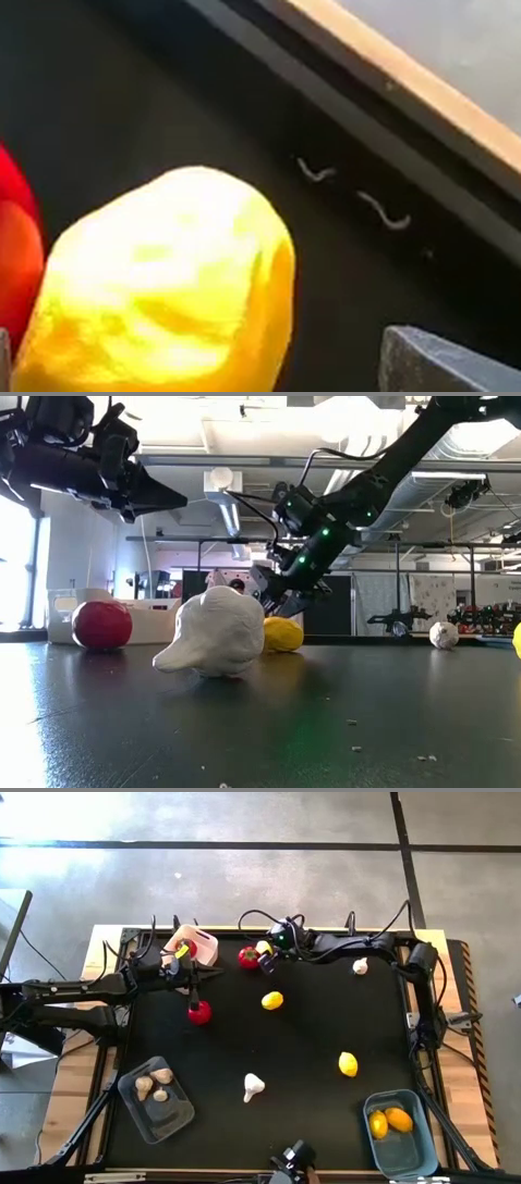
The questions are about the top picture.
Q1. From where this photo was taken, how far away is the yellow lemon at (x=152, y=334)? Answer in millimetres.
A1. 113 millimetres

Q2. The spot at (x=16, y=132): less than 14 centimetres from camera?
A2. no

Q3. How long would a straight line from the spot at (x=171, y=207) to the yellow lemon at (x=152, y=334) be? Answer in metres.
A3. 0.028 metres

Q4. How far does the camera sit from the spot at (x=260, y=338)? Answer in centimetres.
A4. 12.5 centimetres

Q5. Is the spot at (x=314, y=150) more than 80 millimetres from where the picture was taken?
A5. yes

